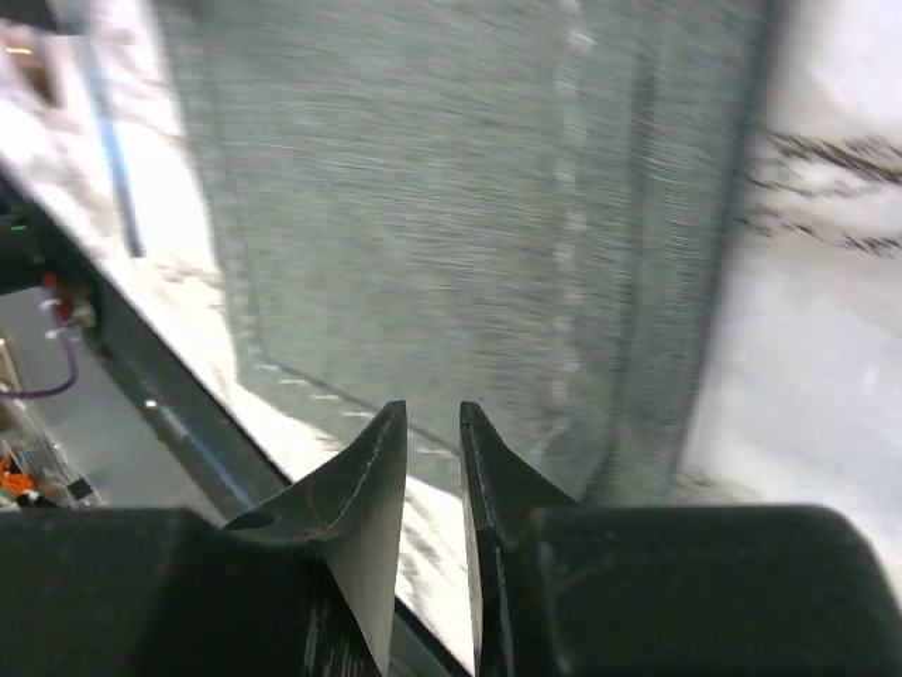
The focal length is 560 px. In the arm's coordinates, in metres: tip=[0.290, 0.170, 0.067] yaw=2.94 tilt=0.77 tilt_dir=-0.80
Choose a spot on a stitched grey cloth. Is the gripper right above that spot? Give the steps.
Stitched grey cloth: at (471, 196)
Spot straight below the gripper: (532, 346)
Error right in the picture ≈ -0.024 m
Error up in the picture ≈ 0.046 m
Picture right, in the arm's axes = (cos(yaw), sin(yaw)) = (cos(2.94), sin(2.94)) = (-0.980, 0.200)
Picture up, in the arm's axes = (-sin(yaw), cos(yaw)) = (-0.200, -0.980)
Move = error right × picture right + error up × picture up = -0.024 × (-0.980, 0.200) + 0.046 × (-0.200, -0.980) = (0.014, -0.050) m
Target = tip + move = (0.290, 0.170) + (0.014, -0.050) = (0.304, 0.120) m
Distance to move = √(0.014² + (-0.050)²) = 0.052 m
Lined up (within 0.02 m)? 0.052 ≥ 0.02, so no
